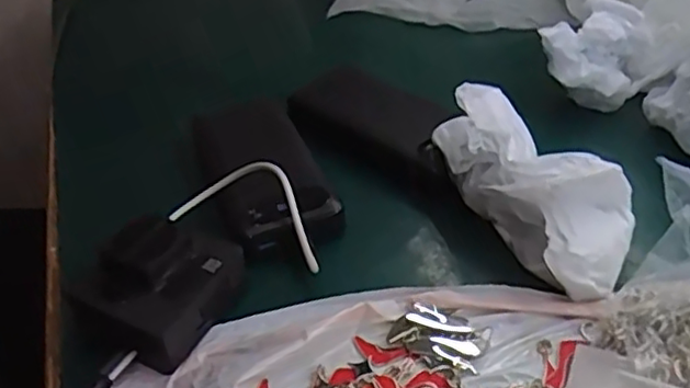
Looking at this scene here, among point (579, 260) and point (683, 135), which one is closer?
point (579, 260)

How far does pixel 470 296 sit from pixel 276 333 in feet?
0.368

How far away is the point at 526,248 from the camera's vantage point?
42.3 centimetres

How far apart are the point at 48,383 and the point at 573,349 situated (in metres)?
0.286

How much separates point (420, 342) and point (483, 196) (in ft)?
0.361

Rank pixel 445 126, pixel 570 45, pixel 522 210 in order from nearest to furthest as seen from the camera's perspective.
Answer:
pixel 522 210
pixel 445 126
pixel 570 45

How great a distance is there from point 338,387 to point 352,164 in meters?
0.201

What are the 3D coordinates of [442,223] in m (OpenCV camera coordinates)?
(0.065, 0.019, 0.461)

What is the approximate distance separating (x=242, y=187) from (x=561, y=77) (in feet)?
0.827

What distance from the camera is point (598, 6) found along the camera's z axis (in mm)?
535

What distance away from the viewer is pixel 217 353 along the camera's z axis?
0.384 meters

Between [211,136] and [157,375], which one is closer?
[157,375]

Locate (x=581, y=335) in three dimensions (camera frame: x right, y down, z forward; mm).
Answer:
(127, 76, 373)

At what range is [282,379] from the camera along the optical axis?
0.367 meters

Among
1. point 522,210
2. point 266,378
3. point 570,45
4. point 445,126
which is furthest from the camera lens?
point 570,45

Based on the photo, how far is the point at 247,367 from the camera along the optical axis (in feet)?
1.170

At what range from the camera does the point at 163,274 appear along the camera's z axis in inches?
15.07

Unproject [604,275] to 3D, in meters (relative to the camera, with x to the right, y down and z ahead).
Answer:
(0.142, 0.045, 0.384)

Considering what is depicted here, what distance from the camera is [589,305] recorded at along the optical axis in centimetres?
39.1

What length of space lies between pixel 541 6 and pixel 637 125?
7.34 inches

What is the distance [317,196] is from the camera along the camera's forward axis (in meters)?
0.448

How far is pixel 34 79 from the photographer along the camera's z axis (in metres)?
1.030

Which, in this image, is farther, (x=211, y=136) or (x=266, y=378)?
(x=211, y=136)
